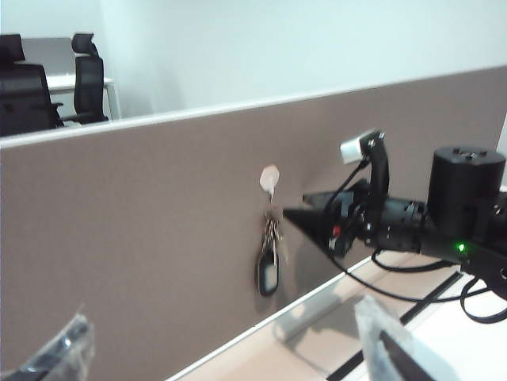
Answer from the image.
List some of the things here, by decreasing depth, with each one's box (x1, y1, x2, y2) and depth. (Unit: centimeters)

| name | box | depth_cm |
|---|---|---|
| white desk | [47, 74, 120, 119] | 300.1 |
| black office chair | [62, 33, 108, 124] | 285.2 |
| black office chair | [0, 34, 63, 137] | 212.9 |
| white desk | [168, 253, 507, 381] | 54.3 |
| white adhesive hook | [260, 164, 280, 199] | 45.0 |

